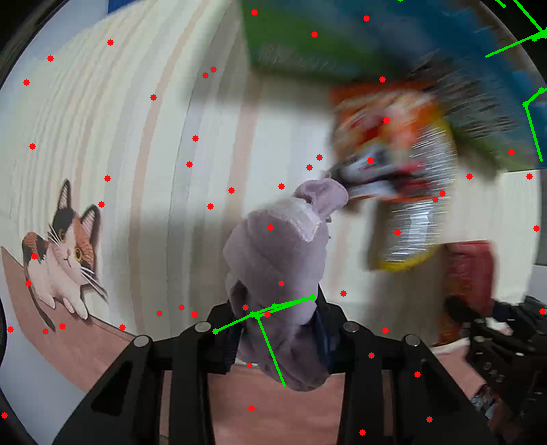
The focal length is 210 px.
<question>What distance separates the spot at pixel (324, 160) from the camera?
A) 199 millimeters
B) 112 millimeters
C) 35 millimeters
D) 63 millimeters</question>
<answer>A</answer>
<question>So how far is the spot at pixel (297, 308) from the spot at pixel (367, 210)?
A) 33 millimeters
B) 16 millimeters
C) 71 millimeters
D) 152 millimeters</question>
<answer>D</answer>
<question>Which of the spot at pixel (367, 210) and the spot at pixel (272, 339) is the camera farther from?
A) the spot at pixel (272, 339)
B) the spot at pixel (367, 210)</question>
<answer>B</answer>
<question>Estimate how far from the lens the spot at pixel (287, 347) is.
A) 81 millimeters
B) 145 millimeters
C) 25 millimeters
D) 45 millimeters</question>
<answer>A</answer>
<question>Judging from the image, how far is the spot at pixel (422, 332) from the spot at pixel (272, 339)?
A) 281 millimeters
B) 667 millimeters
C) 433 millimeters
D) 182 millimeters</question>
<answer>A</answer>
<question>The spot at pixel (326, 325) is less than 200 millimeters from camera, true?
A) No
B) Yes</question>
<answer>B</answer>
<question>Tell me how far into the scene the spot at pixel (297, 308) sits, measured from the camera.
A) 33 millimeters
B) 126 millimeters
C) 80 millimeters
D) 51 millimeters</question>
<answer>C</answer>
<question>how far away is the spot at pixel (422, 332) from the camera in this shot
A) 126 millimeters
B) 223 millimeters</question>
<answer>B</answer>
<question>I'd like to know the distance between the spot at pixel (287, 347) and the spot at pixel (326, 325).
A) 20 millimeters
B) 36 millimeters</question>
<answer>A</answer>
